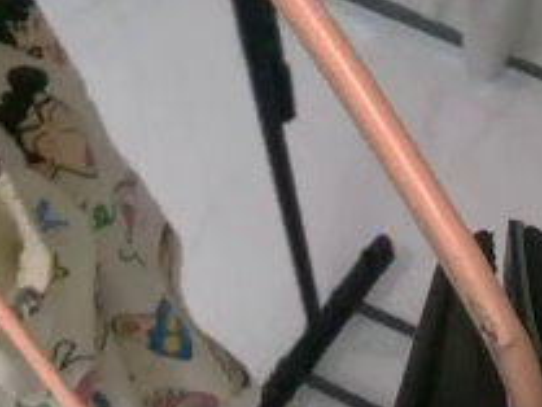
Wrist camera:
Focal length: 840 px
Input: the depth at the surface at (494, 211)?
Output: 136.8 cm
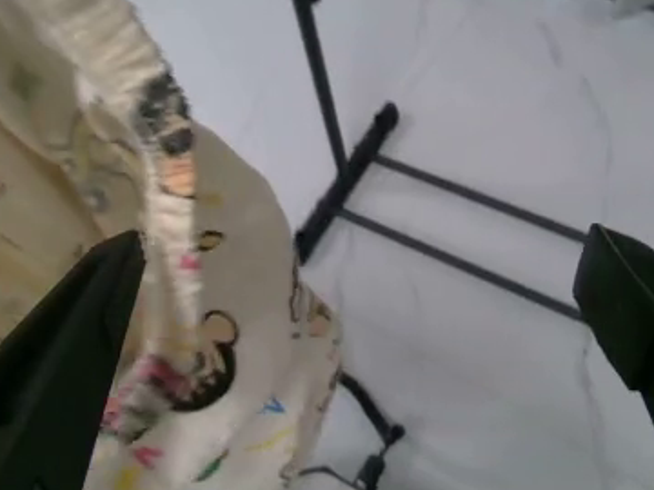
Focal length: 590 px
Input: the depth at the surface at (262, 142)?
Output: 128.0 cm
